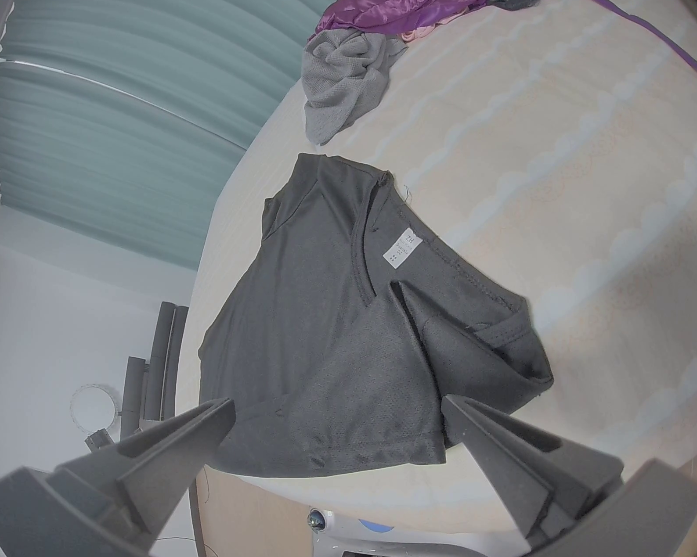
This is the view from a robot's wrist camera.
- How far does the surface at 438,131 lie from the point of view of this shot? I need it in millimeters. Format: JSON
- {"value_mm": 187}
- Work out how much farther the surface at 178,339 lies from the camera than the surface at 308,489 does. I need it in millimeters. Format: JSON
- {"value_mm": 1682}
- For the surface at 434,483 and the surface at 472,418, which is farther from the camera? Format: JSON
- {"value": "surface at 434,483"}
- What's the z-distance of the surface at 414,179 from the camera? I need it in millimeters. Format: JSON
- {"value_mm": 191}
- Now find how far the surface at 434,483 is from the surface at 414,179. I need it in millimeters. Format: JSON
- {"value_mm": 227}
